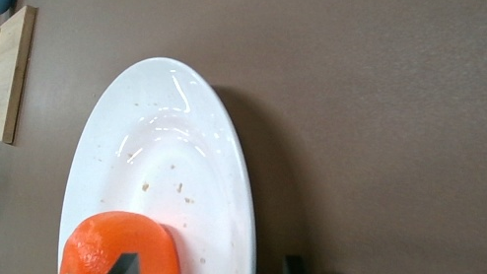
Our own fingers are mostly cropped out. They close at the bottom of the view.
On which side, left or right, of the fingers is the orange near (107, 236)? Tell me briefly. Left, judging by the image.
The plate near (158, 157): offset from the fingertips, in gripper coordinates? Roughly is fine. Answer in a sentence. It's 4 cm to the left, 3 cm up and 11 cm forward in the gripper's frame.
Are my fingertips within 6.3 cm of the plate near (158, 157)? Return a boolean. False
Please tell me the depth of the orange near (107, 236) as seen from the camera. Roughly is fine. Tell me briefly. That's 21 cm.
